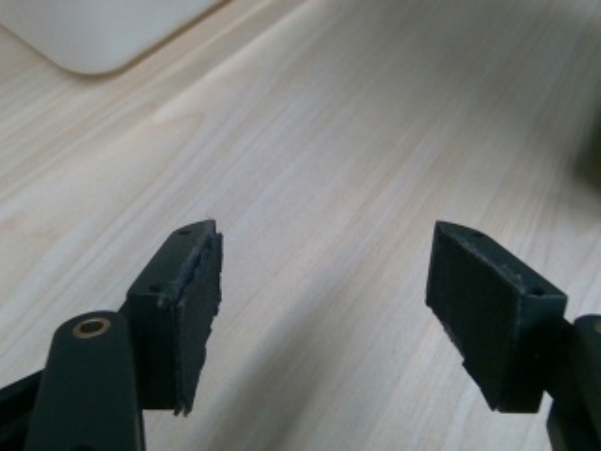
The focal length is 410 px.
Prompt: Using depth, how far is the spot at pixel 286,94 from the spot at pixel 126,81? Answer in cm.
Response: 7.7 centimetres.

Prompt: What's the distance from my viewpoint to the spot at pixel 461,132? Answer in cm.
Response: 20.1 centimetres.

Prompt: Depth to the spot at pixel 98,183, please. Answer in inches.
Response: 6.5 inches.

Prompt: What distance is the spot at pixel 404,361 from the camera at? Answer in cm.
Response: 14.5 centimetres.

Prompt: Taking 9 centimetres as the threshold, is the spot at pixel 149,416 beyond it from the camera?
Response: Yes.

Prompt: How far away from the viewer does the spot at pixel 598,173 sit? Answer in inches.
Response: 7.8 inches.

